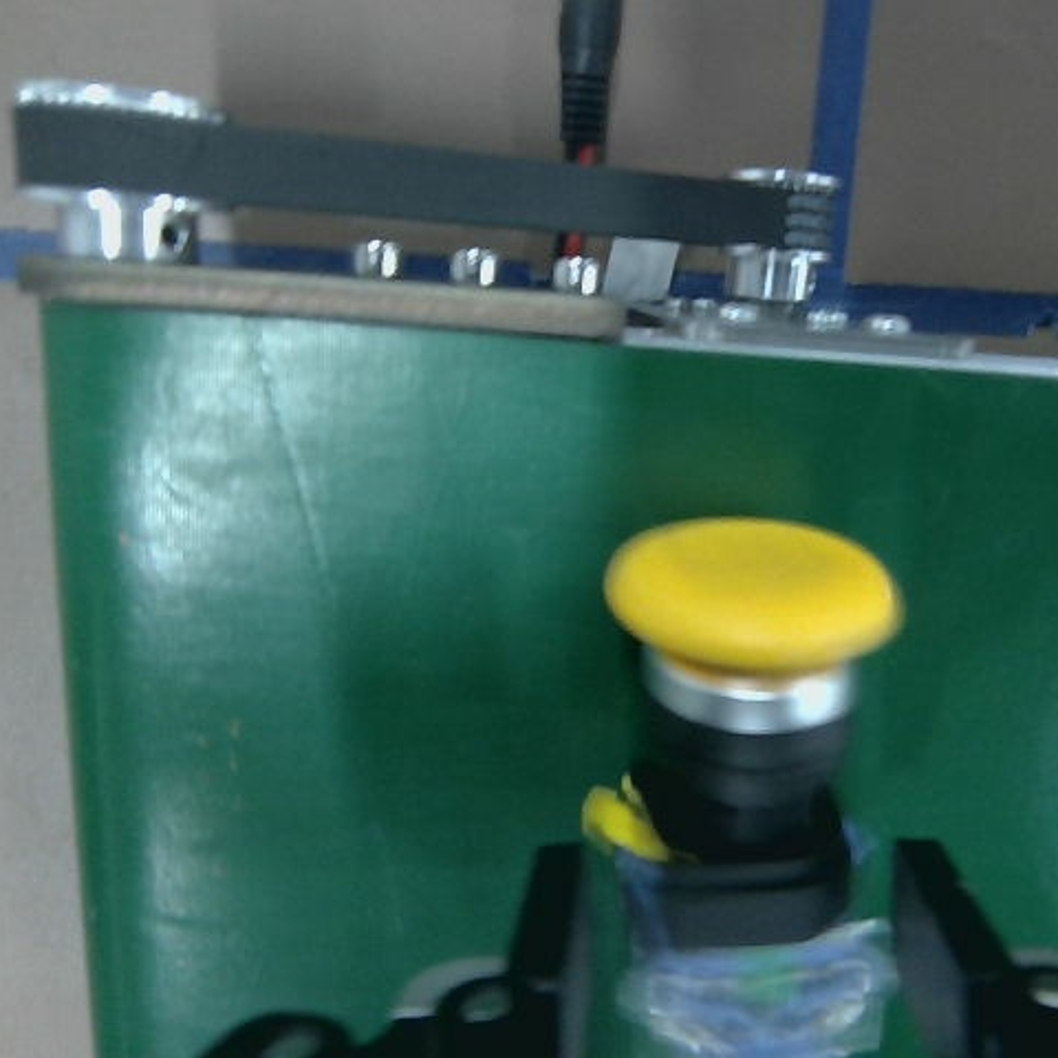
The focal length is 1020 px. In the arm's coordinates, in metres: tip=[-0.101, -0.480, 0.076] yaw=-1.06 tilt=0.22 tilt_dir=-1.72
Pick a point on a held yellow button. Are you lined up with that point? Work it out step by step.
Held yellow button: at (752, 598)
Going straight down, the gripper lands at: (735, 899)
Gap right in the image ≈ -0.002 m
Gap up in the image ≈ 0.055 m
Image right, in the arm's axes = (cos(yaw), sin(yaw)) = (cos(-1.06), sin(-1.06)) = (0.489, -0.872)
Image up, in the arm's axes = (-sin(yaw), cos(yaw)) = (0.872, 0.489)
Move = gap right × image right + gap up × image up = -0.002 × (0.489, -0.872) + 0.055 × (0.872, 0.489) = (0.047, 0.029) m
New position = tip + move = (-0.101, -0.480) + (0.047, 0.029) = (-0.054, -0.451) m
Distance to move = √(0.047² + 0.029²) = 0.055 m
Lined up (within 0.02 m)? 0.055 ≥ 0.02, so no
